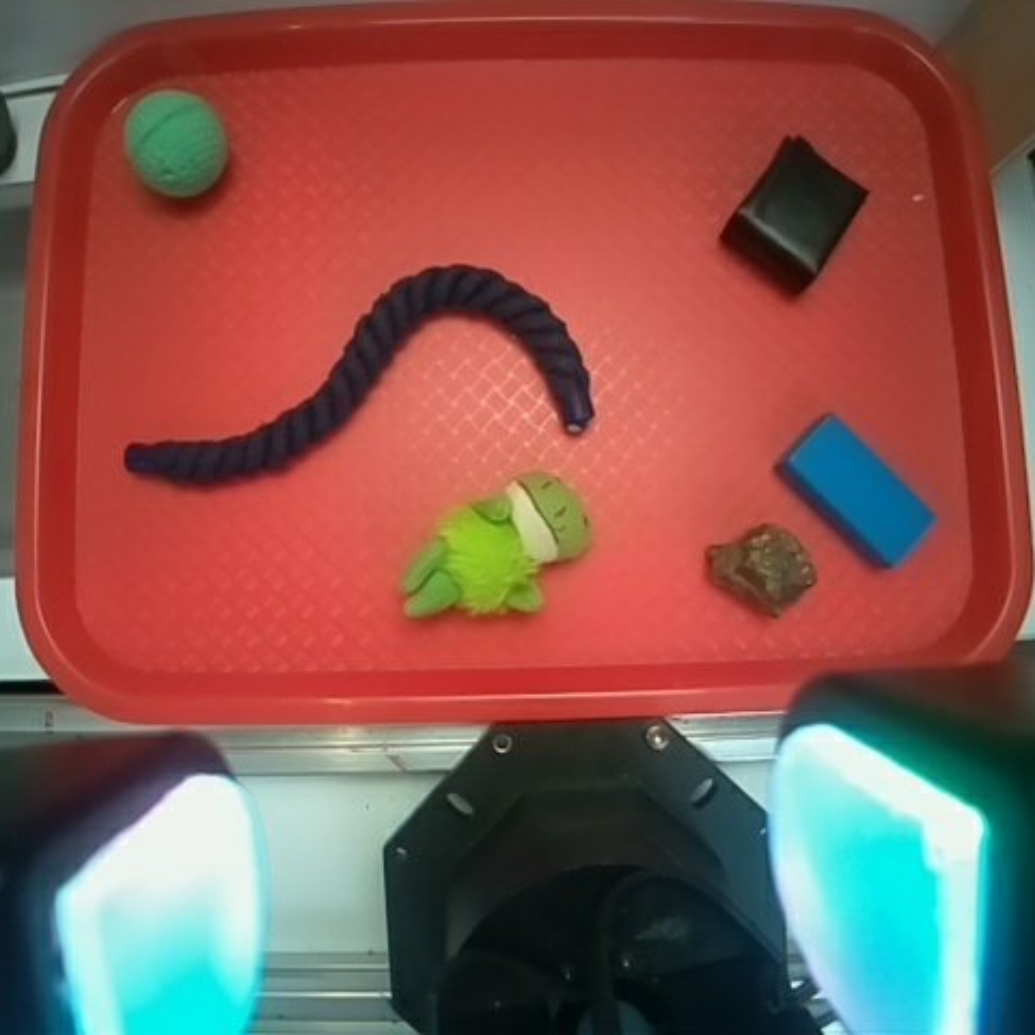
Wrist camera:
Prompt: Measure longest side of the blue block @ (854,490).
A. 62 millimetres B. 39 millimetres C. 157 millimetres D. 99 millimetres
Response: A.

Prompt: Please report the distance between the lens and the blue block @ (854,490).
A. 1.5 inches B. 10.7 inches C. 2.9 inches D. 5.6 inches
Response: B.

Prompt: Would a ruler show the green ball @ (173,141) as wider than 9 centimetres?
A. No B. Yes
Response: A.

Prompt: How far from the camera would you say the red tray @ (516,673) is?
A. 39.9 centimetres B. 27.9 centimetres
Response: B.

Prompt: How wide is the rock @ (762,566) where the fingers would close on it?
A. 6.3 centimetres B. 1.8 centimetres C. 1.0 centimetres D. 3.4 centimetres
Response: D.

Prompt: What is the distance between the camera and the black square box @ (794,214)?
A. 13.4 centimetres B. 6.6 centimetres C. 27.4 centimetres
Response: C.

